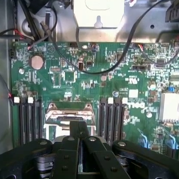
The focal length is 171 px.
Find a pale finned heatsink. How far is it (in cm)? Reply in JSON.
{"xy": [177, 106], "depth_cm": 24.8}
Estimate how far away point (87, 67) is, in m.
0.26
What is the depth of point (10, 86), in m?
0.27
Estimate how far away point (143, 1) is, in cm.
24.8
